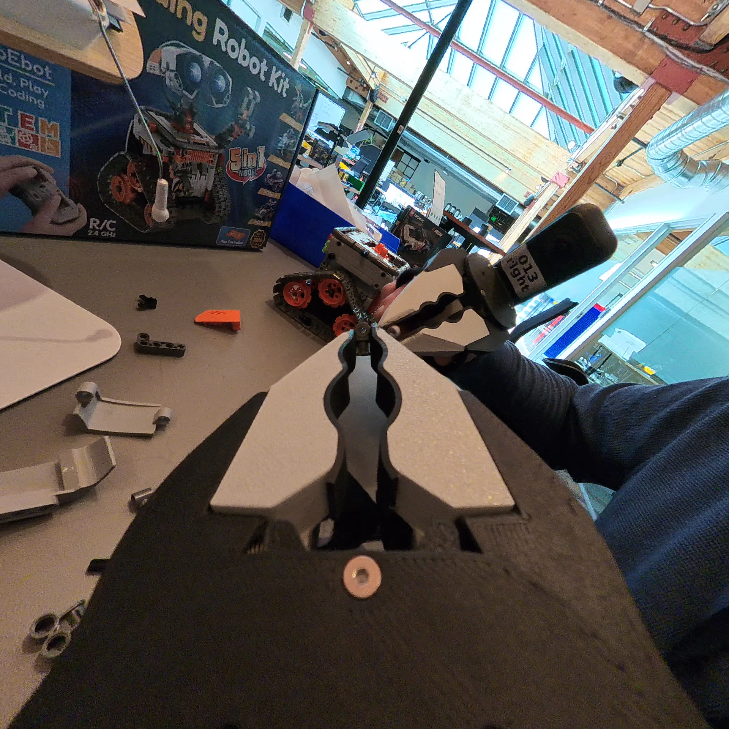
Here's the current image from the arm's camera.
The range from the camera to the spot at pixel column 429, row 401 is 4 inches.
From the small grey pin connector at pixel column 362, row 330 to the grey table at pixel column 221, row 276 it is 12 inches.
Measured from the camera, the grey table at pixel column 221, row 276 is 15 inches away.
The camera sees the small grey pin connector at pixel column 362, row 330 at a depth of 5 inches.
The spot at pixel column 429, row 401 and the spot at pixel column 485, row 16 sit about 263 inches from each other.
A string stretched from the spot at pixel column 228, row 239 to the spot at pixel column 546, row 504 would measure 18 inches.
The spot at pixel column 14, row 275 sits 9 inches from the camera.
